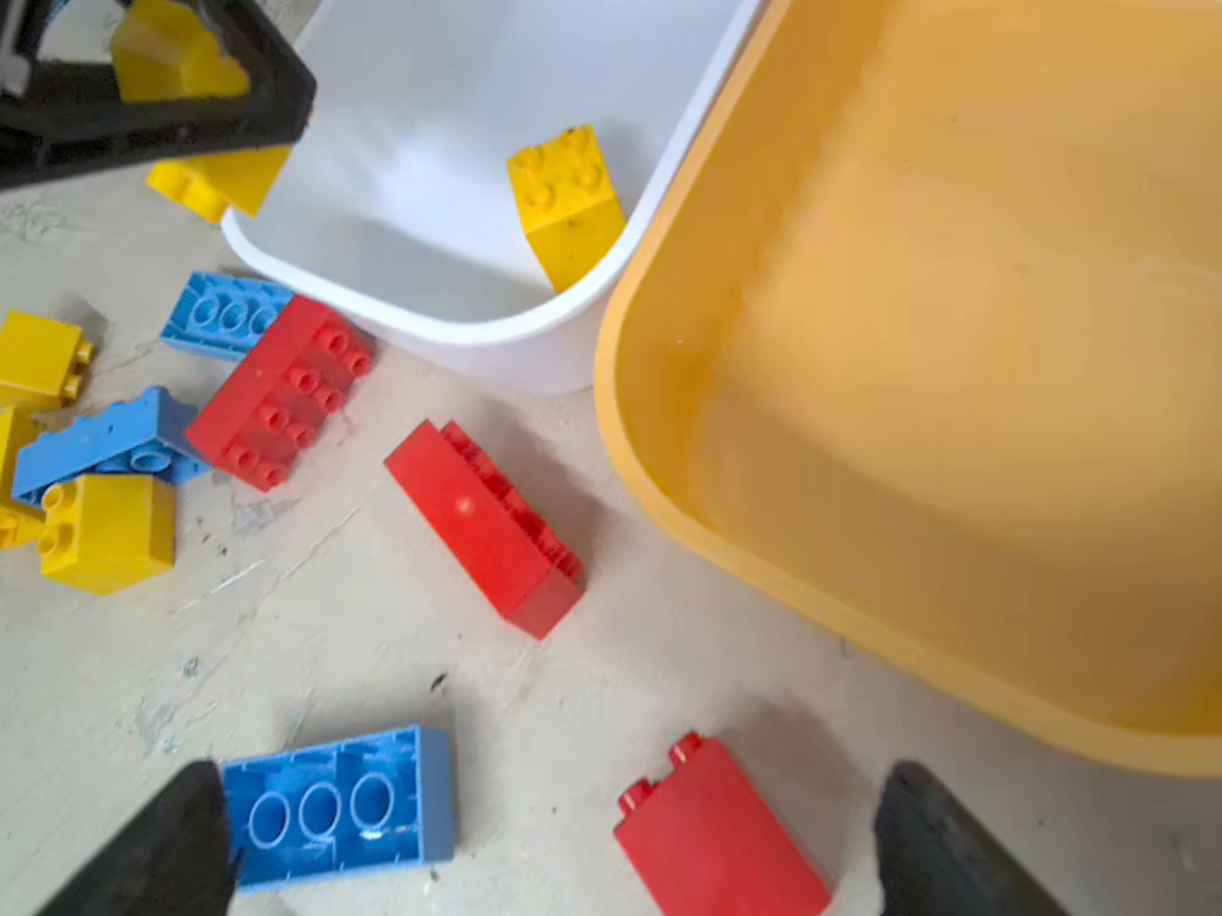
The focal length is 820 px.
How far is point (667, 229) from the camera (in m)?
0.214
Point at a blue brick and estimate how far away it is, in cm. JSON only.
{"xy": [338, 806], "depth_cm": 23.4}
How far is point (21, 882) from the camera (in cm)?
27.0
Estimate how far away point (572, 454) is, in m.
0.273
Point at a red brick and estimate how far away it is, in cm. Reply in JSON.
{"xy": [720, 863], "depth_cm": 18.5}
